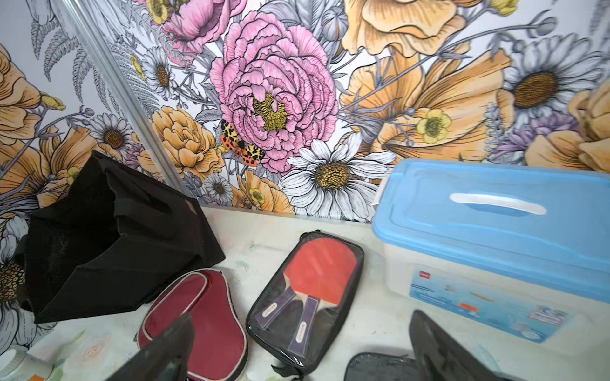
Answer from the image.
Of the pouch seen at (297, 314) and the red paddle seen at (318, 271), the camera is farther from the red paddle.
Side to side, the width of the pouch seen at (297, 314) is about seventeen centimetres.
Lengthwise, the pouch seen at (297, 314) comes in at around twenty-seven centimetres.
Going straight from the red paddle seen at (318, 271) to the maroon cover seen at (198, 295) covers twenty-seven centimetres.
